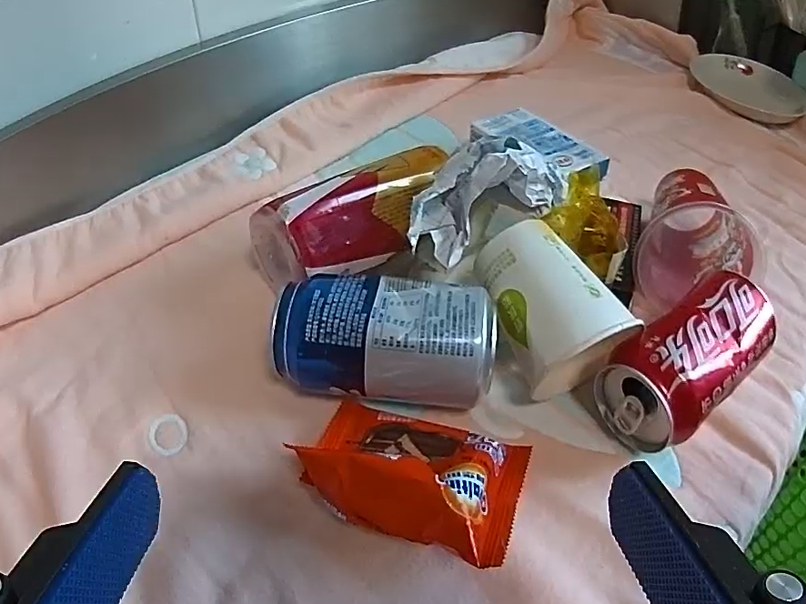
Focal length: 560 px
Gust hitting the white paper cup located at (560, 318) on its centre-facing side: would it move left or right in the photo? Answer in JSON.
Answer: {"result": "right"}
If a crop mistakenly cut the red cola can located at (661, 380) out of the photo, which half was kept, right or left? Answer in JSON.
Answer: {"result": "left"}
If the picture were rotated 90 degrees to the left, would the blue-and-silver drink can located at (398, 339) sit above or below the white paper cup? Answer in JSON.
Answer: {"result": "below"}
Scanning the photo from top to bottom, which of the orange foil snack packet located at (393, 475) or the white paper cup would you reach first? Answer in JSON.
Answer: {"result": "the white paper cup"}
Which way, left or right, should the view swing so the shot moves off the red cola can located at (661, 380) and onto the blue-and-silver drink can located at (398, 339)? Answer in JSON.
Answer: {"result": "left"}
